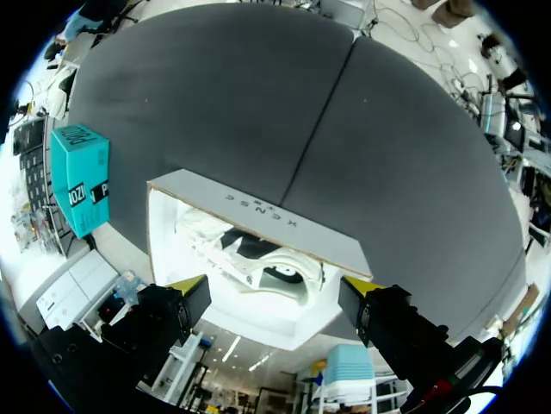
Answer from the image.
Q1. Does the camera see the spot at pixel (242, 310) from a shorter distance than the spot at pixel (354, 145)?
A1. No.

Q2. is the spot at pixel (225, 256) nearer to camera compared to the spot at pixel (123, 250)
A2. Yes.

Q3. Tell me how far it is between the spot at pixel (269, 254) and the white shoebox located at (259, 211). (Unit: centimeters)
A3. 6.7

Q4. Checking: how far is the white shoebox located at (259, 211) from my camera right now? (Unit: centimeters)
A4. 27.8

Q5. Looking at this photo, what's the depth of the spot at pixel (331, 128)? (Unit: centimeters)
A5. 25.7

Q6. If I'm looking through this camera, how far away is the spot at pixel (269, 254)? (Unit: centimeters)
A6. 26.4

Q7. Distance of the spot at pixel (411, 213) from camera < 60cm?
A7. Yes.

